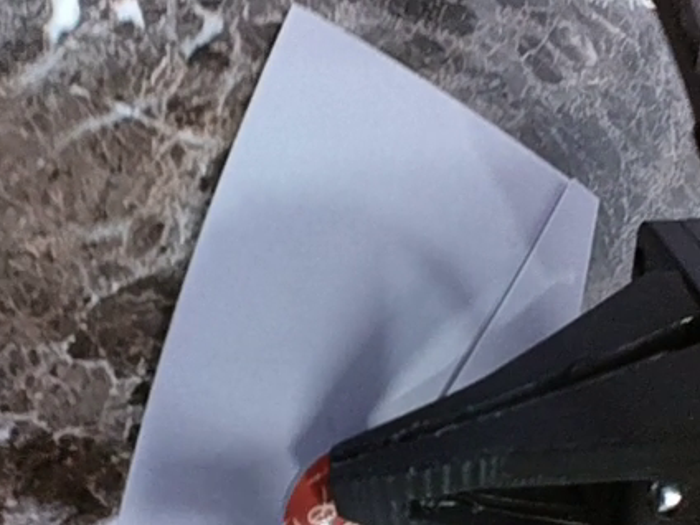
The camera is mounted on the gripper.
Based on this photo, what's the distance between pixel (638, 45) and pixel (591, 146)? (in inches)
2.5 in
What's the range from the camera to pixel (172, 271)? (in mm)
103 mm
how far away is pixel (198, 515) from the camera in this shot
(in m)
0.101 m
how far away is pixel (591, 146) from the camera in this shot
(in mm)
169 mm
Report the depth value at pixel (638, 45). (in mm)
193 mm
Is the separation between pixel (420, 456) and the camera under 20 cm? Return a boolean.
true
